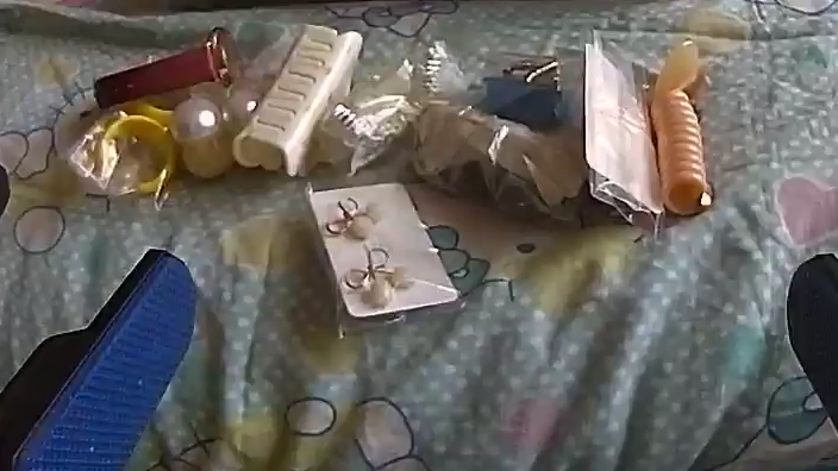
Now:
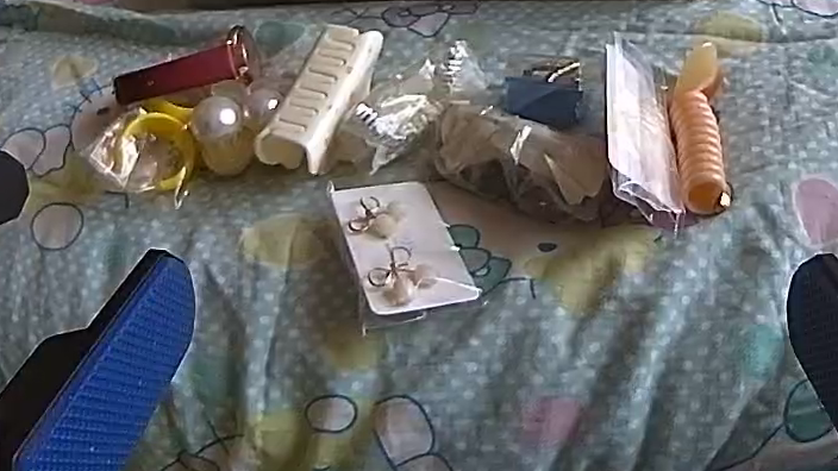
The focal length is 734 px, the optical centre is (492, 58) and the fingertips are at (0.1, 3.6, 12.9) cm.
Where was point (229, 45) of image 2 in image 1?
[209, 47]
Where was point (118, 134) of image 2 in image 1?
[99, 137]
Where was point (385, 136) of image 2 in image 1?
[363, 137]
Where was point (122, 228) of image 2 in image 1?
[103, 231]
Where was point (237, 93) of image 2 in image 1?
[217, 94]
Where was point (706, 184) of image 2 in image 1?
[686, 184]
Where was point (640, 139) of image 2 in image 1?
[618, 139]
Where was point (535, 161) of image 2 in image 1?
[513, 161]
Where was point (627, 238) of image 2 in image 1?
[607, 239]
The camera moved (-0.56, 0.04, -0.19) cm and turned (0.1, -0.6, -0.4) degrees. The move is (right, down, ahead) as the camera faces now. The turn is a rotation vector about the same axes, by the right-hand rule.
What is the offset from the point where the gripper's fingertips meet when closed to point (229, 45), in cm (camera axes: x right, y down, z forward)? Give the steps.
Same point in image 1: (209, 47)
Lens distortion: too large to triangulate
Depth by eye ≈ 32.1 cm
Right of the camera ≈ -12.1 cm
Down from the camera ≈ -0.6 cm
Offset = (right, down, depth) − fingertips = (-12.1, -0.6, 32.1) − (0.1, 3.6, 12.9) = (-12.2, -4.2, 19.2) cm
If I closed now, would that point be between the fingertips? no
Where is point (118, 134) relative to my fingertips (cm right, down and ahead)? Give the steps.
Same point in image 1: (99, 137)
Lens distortion: too large to triangulate
Depth by eye ≈ 29.3 cm
Right of the camera ≈ -16.5 cm
Down from the camera ≈ 3.4 cm
Offset = (right, down, depth) − fingertips = (-16.5, 3.4, 29.3) − (0.1, 3.6, 12.9) = (-16.6, -0.2, 16.4) cm
If I closed now, would that point be between the fingertips? no
